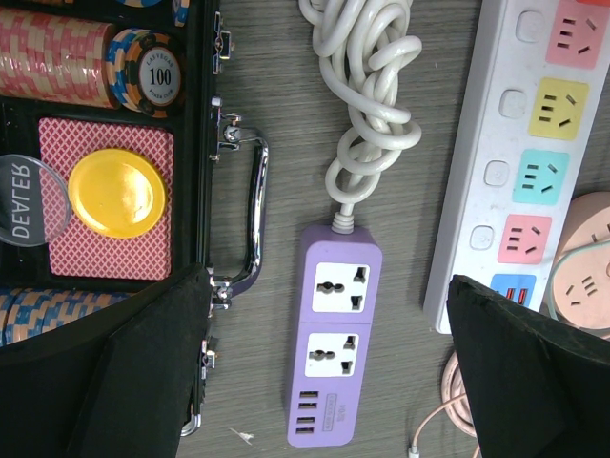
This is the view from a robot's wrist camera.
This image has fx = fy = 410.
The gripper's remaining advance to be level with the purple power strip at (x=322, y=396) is 13 mm.
